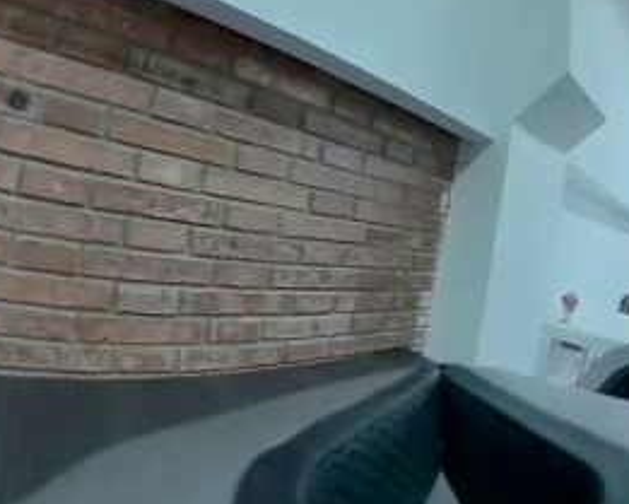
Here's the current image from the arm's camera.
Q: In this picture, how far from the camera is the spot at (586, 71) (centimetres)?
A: 76.2
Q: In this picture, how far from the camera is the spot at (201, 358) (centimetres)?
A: 76.4
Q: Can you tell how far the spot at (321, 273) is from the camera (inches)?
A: 34.3
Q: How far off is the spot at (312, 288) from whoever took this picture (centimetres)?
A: 86.6
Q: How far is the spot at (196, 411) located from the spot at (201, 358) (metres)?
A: 0.142
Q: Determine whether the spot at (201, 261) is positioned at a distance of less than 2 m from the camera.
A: Yep
